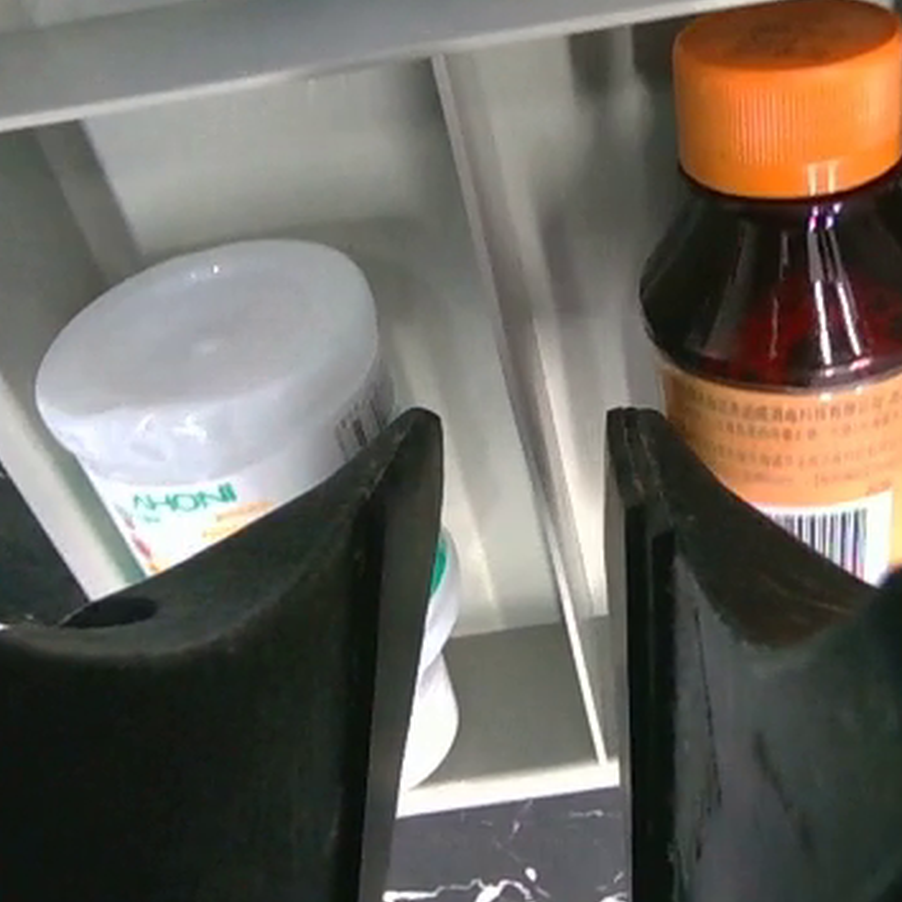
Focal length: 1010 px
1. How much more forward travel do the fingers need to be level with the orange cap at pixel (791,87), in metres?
Still 0.009m.
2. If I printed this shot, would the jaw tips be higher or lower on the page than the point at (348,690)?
The jaw tips are higher in the shot.
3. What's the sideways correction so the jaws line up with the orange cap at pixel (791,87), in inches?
Should be 1.3in right.
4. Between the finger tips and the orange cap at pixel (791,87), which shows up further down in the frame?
The finger tips are further down in the frame.
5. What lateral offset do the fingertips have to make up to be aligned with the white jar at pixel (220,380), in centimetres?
From here, 3.7cm left.
